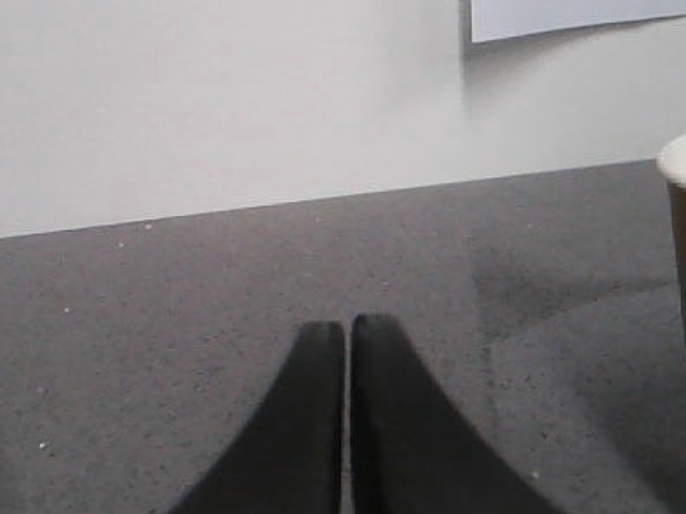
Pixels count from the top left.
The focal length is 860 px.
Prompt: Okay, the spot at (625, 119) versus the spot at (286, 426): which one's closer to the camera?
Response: the spot at (286, 426)

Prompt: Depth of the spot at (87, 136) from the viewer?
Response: 63.8 cm.

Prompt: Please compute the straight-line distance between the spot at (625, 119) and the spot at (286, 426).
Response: ~64.1 cm

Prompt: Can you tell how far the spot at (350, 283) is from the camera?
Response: The camera is 50.2 cm from the spot at (350, 283).

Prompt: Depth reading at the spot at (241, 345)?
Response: Approximately 43.9 cm.

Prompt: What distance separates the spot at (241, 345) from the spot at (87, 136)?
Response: About 27.6 cm, straight-line.

